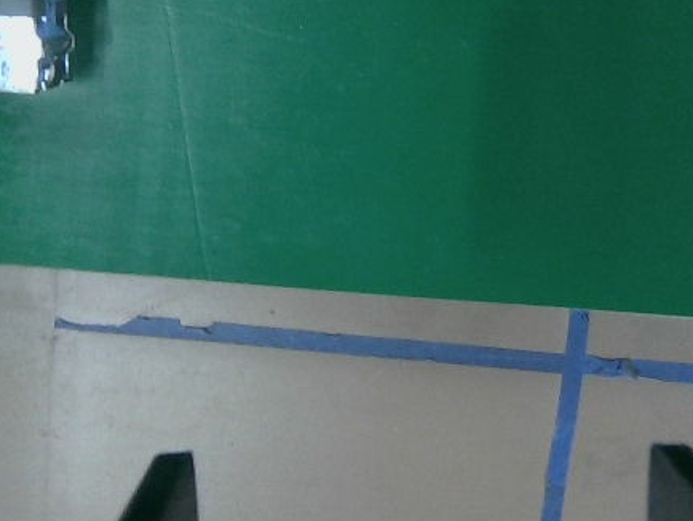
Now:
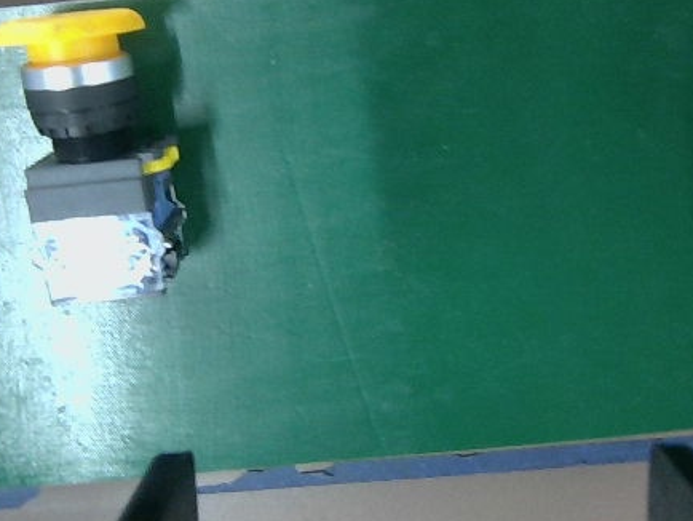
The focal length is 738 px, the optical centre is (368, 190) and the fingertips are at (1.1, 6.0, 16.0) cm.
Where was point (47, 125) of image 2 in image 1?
out of view
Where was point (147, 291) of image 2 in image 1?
[21, 90]
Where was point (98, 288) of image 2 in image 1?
out of view
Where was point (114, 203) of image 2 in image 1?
[6, 6]
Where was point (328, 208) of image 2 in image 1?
[195, 61]
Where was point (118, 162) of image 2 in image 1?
out of view
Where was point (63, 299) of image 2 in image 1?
out of view
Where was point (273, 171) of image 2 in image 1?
[154, 21]
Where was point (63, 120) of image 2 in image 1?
out of view
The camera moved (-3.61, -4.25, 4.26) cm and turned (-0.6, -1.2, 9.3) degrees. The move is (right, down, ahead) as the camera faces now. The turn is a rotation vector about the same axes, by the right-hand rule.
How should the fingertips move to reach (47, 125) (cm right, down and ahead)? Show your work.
Match in image 1: out of view, so can't triangulate
Depth by eye ~ 20.6 cm
Right of the camera = (x - centre x) * depth / focal length = (47 - 368) * 20.6 / 738 = -9.0 cm
Down from the camera = (y - centre y) * depth / focal length = (125 - 190) * 20.6 / 738 = -1.8 cm
From the fingertips = (right, down, depth) - fingertips = (-9.0, -1.8, 20.6) - (1.1, 6.0, 16.0) = (-10.1, -7.8, 4.6) cm
Between the fingers? no
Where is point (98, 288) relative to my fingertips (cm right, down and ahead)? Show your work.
Match in image 1: out of view, so can't triangulate
Depth by eye ~ 20.8 cm
Right of the camera = (x - centre x) * depth / focal length = (98 - 368) * 20.8 / 738 = -7.6 cm
Down from the camera = (y - centre y) * depth / focal length = (288 - 190) * 20.8 / 738 = 2.8 cm
From the fingertips = (right, down, depth) - fingertips = (-7.6, 2.8, 20.8) - (1.1, 6.0, 16.0) = (-8.7, -3.2, 4.8) cm
Between the fingers? no
